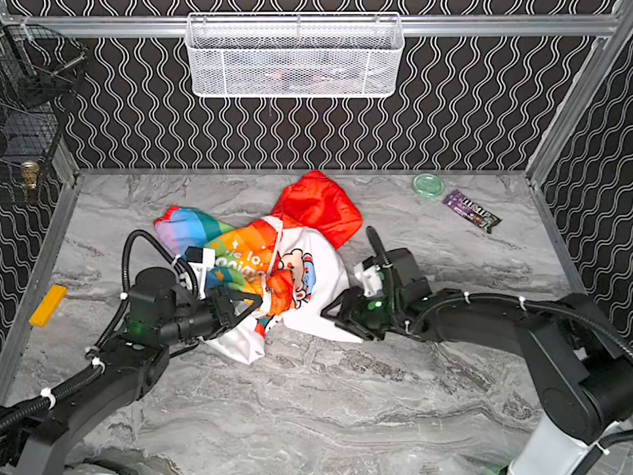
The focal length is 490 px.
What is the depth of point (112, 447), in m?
0.826
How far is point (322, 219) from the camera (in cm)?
112.7
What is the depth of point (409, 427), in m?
0.845
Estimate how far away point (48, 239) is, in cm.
115.6
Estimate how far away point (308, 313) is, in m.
0.944
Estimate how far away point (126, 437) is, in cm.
83.3
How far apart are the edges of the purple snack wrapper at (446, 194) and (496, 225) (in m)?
0.130
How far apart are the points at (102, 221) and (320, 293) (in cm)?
53.7
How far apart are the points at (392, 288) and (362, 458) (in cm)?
29.4
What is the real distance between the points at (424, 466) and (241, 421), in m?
0.314
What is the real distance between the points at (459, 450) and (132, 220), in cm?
81.0
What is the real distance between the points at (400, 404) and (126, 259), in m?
0.544
